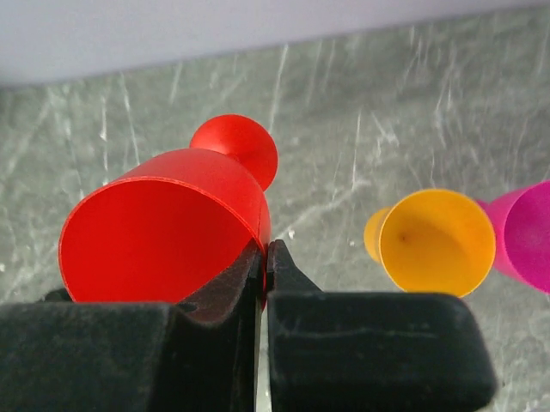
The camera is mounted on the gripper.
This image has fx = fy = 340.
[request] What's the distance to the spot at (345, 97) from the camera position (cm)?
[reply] 43.3
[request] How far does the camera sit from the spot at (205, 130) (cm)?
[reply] 27.1
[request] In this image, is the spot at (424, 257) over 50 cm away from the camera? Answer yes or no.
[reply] no
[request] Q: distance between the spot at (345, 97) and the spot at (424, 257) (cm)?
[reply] 22.6
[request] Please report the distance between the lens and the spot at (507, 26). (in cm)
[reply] 40.7
